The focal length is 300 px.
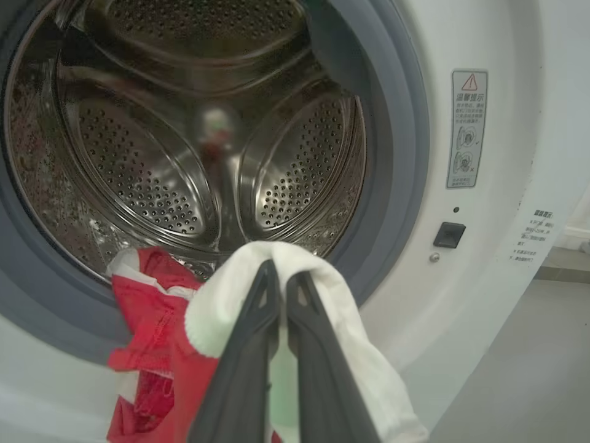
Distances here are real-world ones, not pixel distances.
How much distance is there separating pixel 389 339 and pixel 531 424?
62.5 cm

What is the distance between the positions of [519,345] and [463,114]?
93.8cm

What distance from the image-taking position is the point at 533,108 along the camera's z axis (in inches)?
7.40

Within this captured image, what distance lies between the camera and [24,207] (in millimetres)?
223

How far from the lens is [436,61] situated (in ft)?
0.572

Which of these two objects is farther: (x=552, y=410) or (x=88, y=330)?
(x=552, y=410)

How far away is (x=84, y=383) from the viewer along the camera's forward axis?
23.9 centimetres

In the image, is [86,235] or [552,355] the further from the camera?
[552,355]

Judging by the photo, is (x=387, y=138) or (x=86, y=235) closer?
(x=387, y=138)

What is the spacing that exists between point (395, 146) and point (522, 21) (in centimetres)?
9.9

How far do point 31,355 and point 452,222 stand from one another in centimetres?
33.9

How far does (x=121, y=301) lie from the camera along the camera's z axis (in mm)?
272

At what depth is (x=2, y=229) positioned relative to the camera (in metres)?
0.196

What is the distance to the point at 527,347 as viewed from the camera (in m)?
0.840

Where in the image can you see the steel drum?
(157, 166)

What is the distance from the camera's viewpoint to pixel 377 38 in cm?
16.0

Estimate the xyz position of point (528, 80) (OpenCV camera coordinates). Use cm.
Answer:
(14.7, -8.9, 18.1)

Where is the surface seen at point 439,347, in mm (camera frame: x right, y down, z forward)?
(134, 118, 277)
